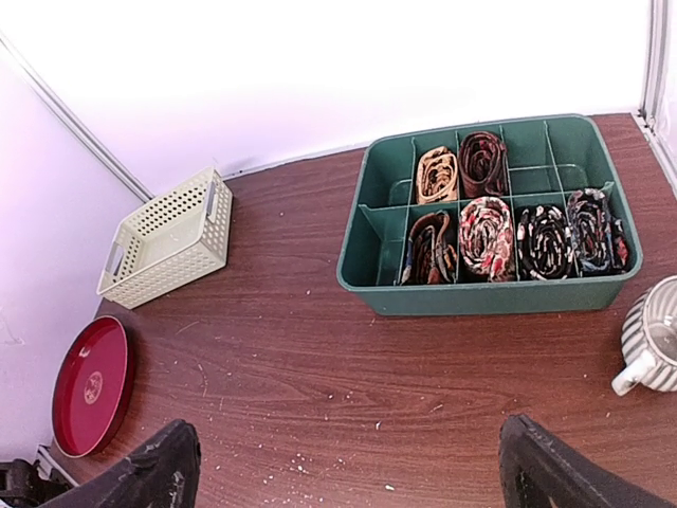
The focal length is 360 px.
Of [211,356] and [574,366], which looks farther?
[211,356]

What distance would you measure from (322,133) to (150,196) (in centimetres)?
58.1

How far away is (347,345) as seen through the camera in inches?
16.47

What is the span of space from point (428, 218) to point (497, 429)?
0.761 feet

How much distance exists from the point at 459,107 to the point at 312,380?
48.0 centimetres

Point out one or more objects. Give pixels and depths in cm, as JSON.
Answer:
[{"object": "striped cup", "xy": [651, 339], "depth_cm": 21.3}, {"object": "dark green divided tray", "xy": [497, 300], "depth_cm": 32.6}]

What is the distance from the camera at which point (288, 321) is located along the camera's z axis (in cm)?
47.3

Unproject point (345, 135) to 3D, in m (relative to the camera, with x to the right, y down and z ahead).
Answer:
(0.003, -0.215, 0.652)

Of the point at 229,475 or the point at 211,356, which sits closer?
the point at 229,475

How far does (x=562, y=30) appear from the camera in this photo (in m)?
0.39

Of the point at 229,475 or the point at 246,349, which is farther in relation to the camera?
the point at 246,349

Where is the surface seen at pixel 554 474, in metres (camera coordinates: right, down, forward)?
(0.049, 0.052, 0.063)

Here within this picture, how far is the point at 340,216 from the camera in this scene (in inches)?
21.52

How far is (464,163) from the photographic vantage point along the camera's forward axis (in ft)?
1.35

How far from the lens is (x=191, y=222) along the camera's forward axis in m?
0.71

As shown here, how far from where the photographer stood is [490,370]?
333 mm

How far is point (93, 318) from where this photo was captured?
73.9 cm

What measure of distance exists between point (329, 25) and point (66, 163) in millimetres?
719
